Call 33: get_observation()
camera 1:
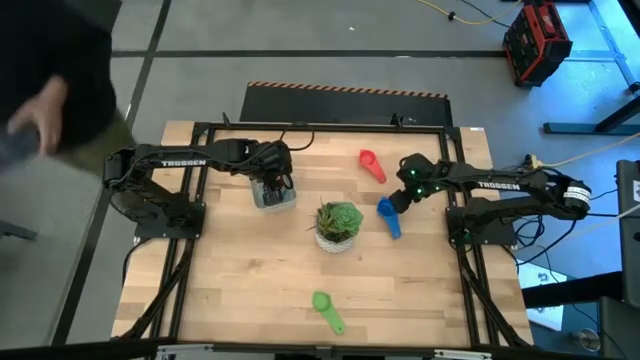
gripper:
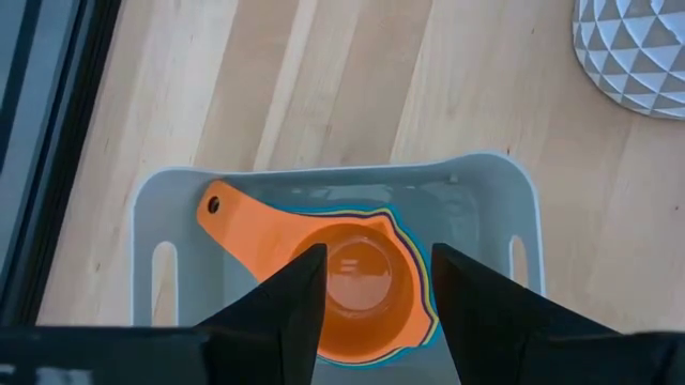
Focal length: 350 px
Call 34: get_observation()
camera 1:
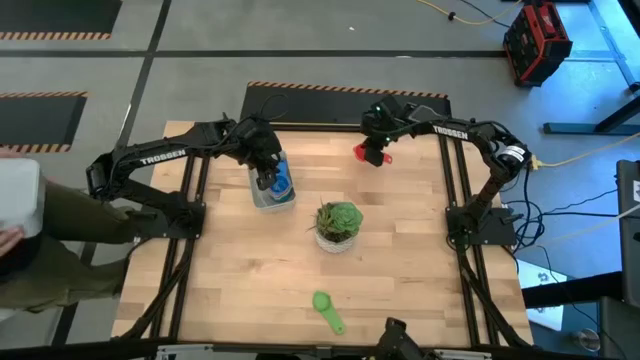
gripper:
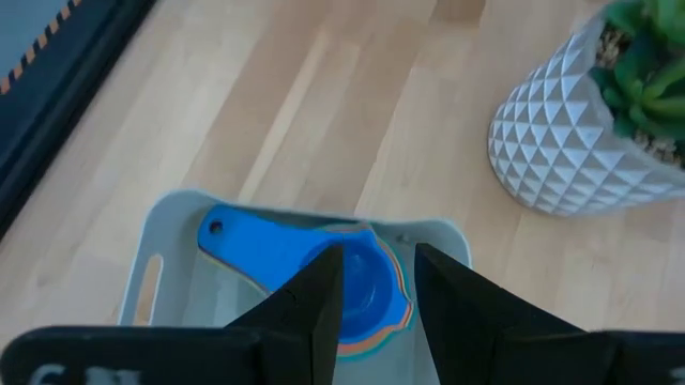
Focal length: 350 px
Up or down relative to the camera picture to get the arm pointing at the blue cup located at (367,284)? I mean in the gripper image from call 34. Down.
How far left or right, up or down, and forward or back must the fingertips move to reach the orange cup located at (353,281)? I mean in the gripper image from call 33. Left by 6 mm, down by 45 mm, forward by 53 mm.
